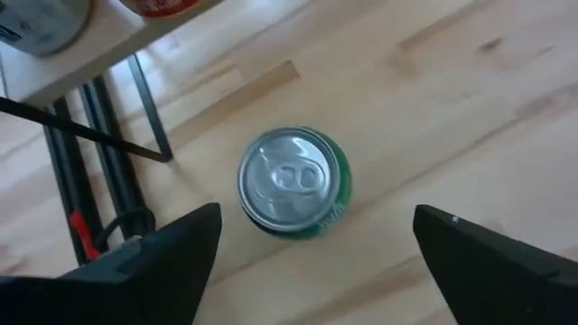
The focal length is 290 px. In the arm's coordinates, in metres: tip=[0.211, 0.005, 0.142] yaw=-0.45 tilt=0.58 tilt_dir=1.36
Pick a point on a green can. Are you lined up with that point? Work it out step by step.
Green can: pixel (293, 181)
Going straight down, the gripper lands at: (323, 219)
Error right in the image ≈ -0.015 m
Error up in the image ≈ 0.019 m
Image right, in the arm's axes = (cos(yaw), sin(yaw)) = (cos(-0.45), sin(-0.45)) = (0.900, -0.435)
Image up, in the arm's axes = (-sin(yaw), cos(yaw)) = (0.435, 0.900)
Move = error right × image right + error up × image up = -0.015 × (0.900, -0.435) + 0.019 × (0.435, 0.900) = (-0.005, 0.024) m
Goal = tip + move = (0.211, 0.005) + (-0.005, 0.024) = (0.206, 0.029) m
Distance to move = √((-0.005)² + 0.024²) = 0.025 m
Lined up (within 0.02 m)? 0.025 ≥ 0.02, so no
